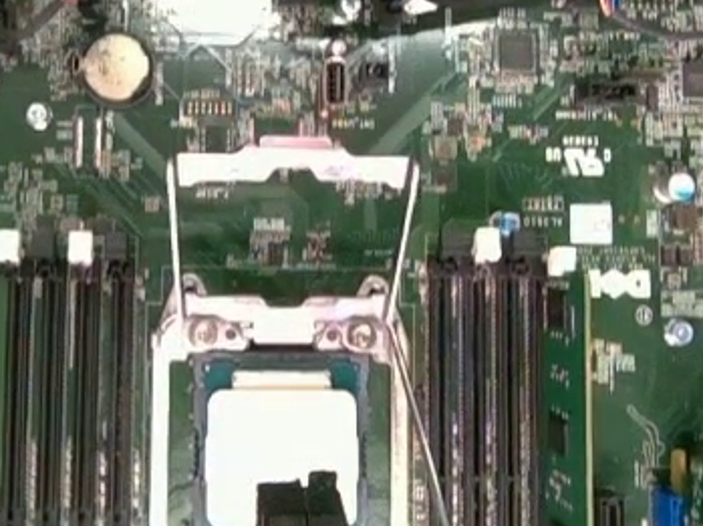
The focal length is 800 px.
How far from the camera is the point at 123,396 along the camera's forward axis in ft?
0.762

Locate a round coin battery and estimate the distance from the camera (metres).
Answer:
(115,65), 0.228 metres

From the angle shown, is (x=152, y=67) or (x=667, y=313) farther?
(x=667, y=313)

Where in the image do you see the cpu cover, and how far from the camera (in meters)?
[291,166], 0.240 meters

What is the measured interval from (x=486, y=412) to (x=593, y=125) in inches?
3.67

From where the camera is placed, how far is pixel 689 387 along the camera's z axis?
258 millimetres

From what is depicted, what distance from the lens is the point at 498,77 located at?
0.250m

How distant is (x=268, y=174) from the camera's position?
0.239 meters

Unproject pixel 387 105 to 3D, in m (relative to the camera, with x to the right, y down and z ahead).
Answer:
(0.011, -0.048, 0.245)

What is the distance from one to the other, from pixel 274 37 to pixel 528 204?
93 mm

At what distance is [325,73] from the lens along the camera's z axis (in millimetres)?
230

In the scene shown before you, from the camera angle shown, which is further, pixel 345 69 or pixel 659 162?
pixel 659 162

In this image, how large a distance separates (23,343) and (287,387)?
7.8cm

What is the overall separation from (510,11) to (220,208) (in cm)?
10.9

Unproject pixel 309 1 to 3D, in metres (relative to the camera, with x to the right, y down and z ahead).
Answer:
(-0.013, -0.080, 0.240)

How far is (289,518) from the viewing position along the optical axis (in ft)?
0.462

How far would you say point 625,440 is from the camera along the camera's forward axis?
255mm

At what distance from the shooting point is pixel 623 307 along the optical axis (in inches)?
10.05
